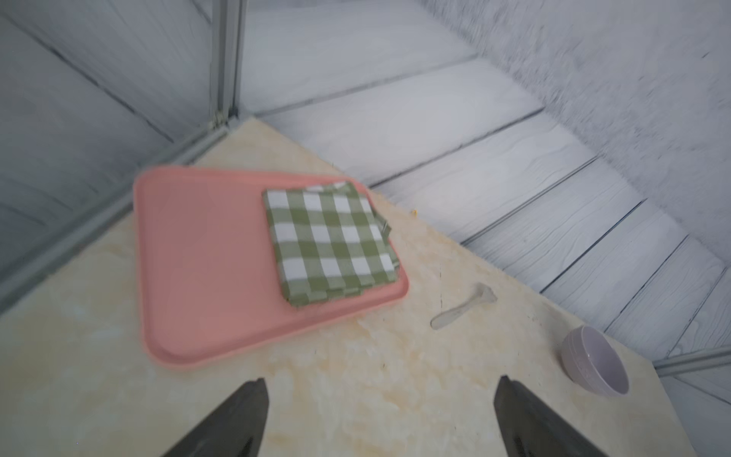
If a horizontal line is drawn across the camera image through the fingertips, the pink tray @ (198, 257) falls above it.
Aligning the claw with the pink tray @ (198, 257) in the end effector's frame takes 19.2 centimetres left and 5.2 centimetres down.
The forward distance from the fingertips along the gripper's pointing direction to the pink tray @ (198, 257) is 17.9 centimetres.
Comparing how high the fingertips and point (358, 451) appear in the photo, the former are higher.
